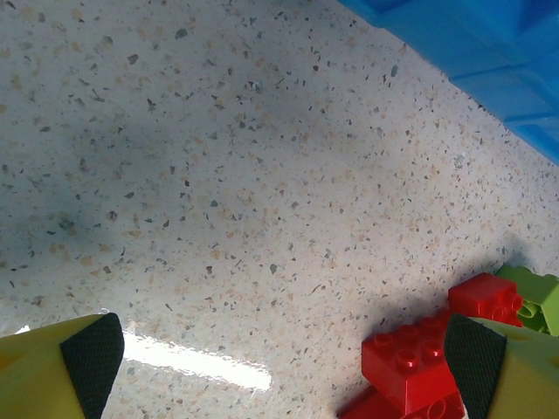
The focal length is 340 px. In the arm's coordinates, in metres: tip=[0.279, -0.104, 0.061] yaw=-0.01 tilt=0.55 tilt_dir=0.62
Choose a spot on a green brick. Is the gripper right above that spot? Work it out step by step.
Green brick: pixel (538, 314)
Where the gripper would land: (229, 274)
Error right in the picture: about 0.174 m
Error up in the picture: about -0.043 m
Picture right, in the arm's axes = (cos(yaw), sin(yaw)) = (cos(-0.01), sin(-0.01)) = (1.000, -0.010)
Picture up, in the arm's axes = (-sin(yaw), cos(yaw)) = (0.010, 1.000)
Move = error right * picture right + error up * picture up = 0.174 * (1.000, -0.010) + (-0.043) * (0.010, 1.000) = (0.174, -0.045) m
Target = tip + move = (0.279, -0.104) + (0.174, -0.045) = (0.453, -0.149) m
Distance to move = sqrt(0.174^2 + (-0.045)^2) = 0.180 m
Lined up (within 0.02 m)? 0.180 >= 0.02, so no
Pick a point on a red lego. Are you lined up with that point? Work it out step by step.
Red lego: pixel (486, 296)
Where the gripper would land: (229, 274)
Error right in the picture: about 0.137 m
Error up in the picture: about -0.029 m
Picture right, in the arm's axes = (cos(yaw), sin(yaw)) = (cos(-0.01), sin(-0.01)) = (1.000, -0.010)
Picture up, in the arm's axes = (-sin(yaw), cos(yaw)) = (0.010, 1.000)
Move = error right * picture right + error up * picture up = 0.137 * (1.000, -0.010) + (-0.029) * (0.010, 1.000) = (0.137, -0.030) m
Target = tip + move = (0.279, -0.104) + (0.137, -0.030) = (0.416, -0.134) m
Distance to move = sqrt(0.137^2 + (-0.030)^2) = 0.140 m
Lined up (within 0.02 m)? 0.140 >= 0.02, so no
